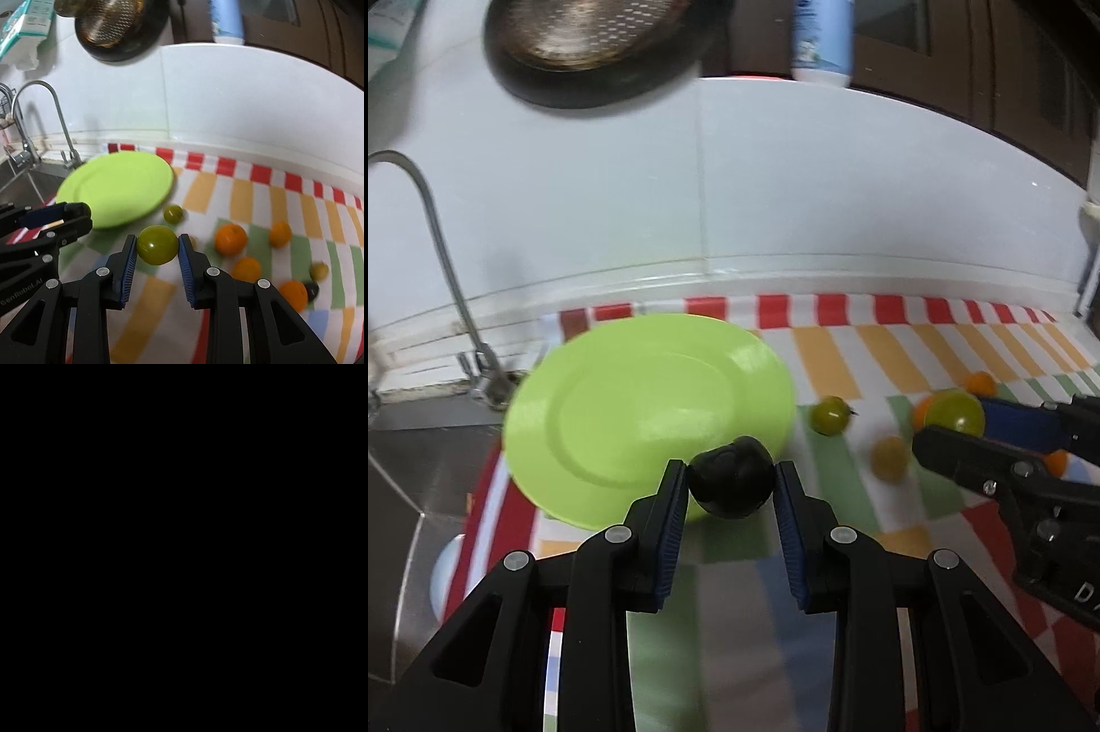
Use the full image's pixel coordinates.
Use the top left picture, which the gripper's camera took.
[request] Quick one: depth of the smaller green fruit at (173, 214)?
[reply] ~22.4 cm
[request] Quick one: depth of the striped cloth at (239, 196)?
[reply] ~26.6 cm
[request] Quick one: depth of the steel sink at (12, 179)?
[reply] ~46.8 cm
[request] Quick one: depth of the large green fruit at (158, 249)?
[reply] ~10.4 cm
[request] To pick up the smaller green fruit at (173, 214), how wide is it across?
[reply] ~2.8 cm
